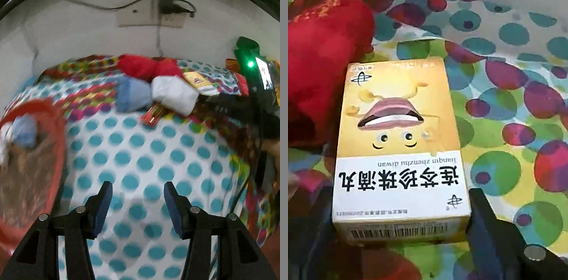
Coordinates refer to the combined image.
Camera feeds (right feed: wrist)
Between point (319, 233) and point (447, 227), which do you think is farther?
point (447, 227)

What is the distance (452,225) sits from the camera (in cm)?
10.8

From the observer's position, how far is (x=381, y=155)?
0.381 ft

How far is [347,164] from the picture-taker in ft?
0.371

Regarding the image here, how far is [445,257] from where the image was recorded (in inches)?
4.80

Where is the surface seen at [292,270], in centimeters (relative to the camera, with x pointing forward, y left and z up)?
(6.9, 3.5, -3.6)

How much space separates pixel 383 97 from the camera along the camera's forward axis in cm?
13.4

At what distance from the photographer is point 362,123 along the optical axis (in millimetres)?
125

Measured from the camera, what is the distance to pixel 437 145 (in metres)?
0.120

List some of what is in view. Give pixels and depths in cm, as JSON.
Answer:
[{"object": "yellow medicine box", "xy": [400, 151], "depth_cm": 11.8}, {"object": "dotted cloth", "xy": [549, 129], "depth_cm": 15.8}]

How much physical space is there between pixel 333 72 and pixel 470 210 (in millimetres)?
90

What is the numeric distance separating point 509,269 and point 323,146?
0.116m

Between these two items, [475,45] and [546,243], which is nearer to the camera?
[546,243]

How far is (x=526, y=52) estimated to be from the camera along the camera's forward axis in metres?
0.201

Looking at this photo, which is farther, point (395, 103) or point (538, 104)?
point (538, 104)

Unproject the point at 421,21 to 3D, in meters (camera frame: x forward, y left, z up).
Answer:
(0.219, 0.004, 0.091)

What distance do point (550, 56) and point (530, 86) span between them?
0.043m

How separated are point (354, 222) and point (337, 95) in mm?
67
